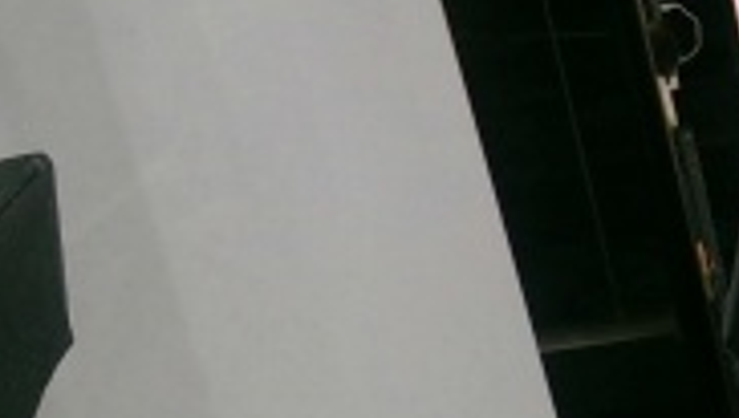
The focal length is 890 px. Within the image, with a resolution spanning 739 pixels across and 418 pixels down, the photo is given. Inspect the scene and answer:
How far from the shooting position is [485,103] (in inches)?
66.37

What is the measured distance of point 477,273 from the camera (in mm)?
376

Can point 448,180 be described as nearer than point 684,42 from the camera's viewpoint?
Yes

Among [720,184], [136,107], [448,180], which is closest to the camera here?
[136,107]

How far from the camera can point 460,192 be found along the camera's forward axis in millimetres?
376

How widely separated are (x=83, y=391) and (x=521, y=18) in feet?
5.163

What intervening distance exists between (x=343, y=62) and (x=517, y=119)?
1.424 m

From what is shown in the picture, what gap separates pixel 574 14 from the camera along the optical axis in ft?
5.272

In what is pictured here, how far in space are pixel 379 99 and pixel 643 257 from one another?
143.3 cm

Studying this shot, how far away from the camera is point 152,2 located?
18.6 cm

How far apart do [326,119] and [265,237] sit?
0.198 feet

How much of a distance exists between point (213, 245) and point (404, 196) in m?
0.131

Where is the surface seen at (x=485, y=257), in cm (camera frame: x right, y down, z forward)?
(5.0, 2.1, 38.9)

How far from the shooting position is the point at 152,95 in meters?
0.179

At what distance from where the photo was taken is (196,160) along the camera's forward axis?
19.0cm

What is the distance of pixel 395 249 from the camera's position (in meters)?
0.292

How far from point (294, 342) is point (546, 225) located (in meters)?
1.518

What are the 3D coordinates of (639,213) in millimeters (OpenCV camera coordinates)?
(491, 6, 1637)

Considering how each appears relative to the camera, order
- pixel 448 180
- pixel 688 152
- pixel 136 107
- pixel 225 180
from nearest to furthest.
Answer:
pixel 136 107 → pixel 225 180 → pixel 448 180 → pixel 688 152

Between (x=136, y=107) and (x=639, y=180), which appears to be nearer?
(x=136, y=107)

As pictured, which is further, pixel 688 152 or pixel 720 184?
pixel 720 184

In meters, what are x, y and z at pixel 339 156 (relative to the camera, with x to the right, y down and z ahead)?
(-0.009, -0.016, 0.264)

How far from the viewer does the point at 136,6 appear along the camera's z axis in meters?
0.180
